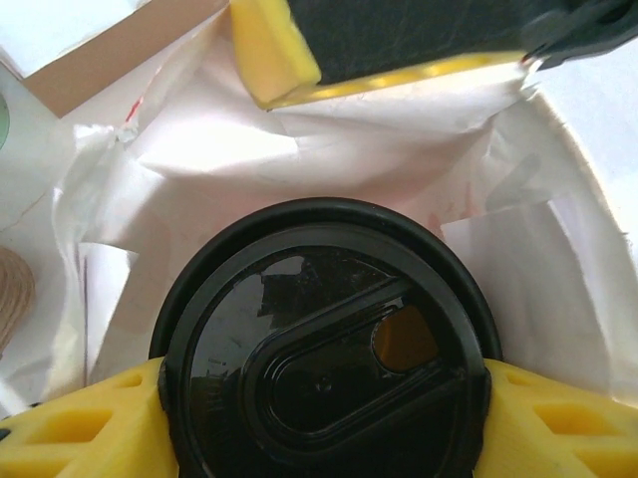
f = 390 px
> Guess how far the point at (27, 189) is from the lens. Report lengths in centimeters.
33.5 cm.
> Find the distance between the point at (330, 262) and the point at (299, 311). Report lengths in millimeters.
13 mm.
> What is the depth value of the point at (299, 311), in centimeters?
8.7 cm.
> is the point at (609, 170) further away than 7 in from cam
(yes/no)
Yes.
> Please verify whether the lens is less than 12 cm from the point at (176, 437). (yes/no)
Yes.
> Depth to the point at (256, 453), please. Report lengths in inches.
3.2 in.
